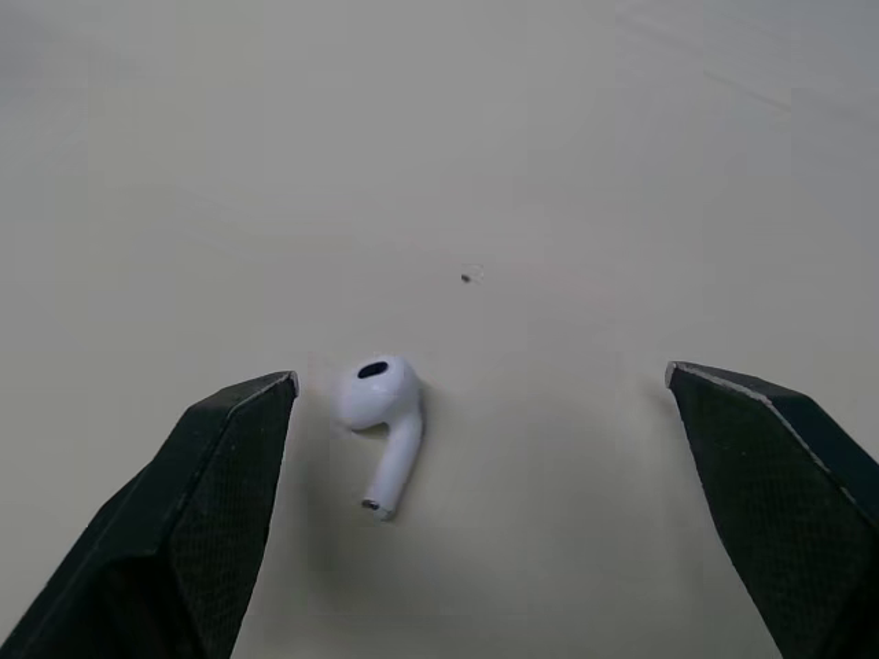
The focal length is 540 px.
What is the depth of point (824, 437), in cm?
6.7
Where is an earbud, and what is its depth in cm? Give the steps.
Position in the image: (379, 391)
Opposite edges: (375, 358), (388, 518)
Size in the image = sqrt((388 - 375)^2 + (518 - 358)^2) = 161 px
Real size ≈ 3.4 cm
Depth = focal length * real size / size in the image = 540 * 3.4 / 161 = 11.4 cm
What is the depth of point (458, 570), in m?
0.101
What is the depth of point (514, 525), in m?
0.105
